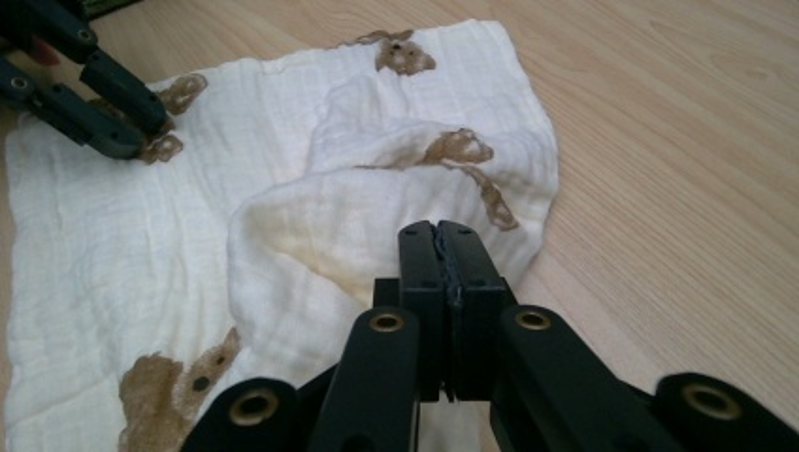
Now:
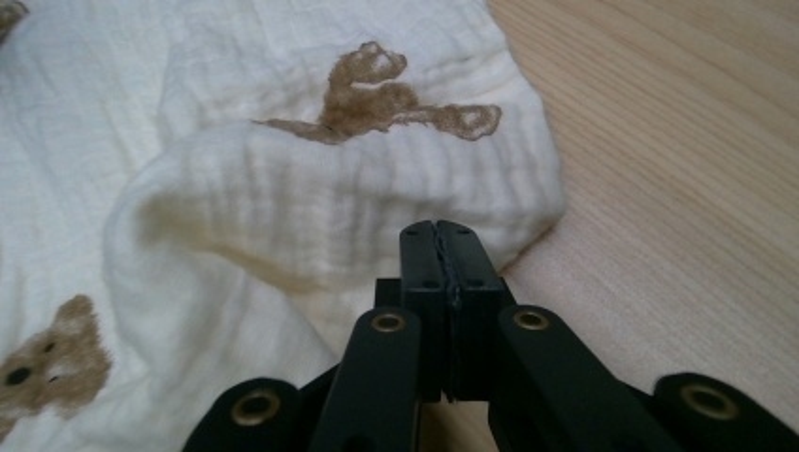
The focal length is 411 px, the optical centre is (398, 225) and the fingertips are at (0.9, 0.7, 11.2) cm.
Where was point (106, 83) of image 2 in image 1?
[272, 153]
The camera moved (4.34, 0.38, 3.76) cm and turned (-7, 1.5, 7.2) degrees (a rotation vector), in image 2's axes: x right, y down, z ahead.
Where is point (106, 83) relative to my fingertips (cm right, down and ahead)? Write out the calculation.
Same point in image 1: (272, 153)
Lens distortion: small
Corrected for the turn = (272, 153) rotated by (7, -1.5, -7.2) degrees = (245, 117)
Disparity in x = 245 − 106 = 139 px
Pixels from centre = 245 − 398 = -153 px
Depth = (focal length × move right − pixels from centre × move ahead) / disparity = (411 × 4.34 − (-153) × 3.76) / 139 = (1783.74 − (-575.28)) / 139 = 2359.02 / 139 = 17.0 cm
Right of the camera = (x − centre x) × depth / focal length = (106 − 398) × 17.0 / 411 = -12.1 cm
Down from the camera = (y − centre y) × depth / focal length = (83 − 225) × 17.0 / 411 = -5.9 cm
From the fingertips = (right, down, depth) − fingertips = (-12.1, -5.9, 17.0) − (0.9, 0.7, 11.2) = (-13.0, -6.6, 5.8) cm
Is that point where the fingertips would close? no
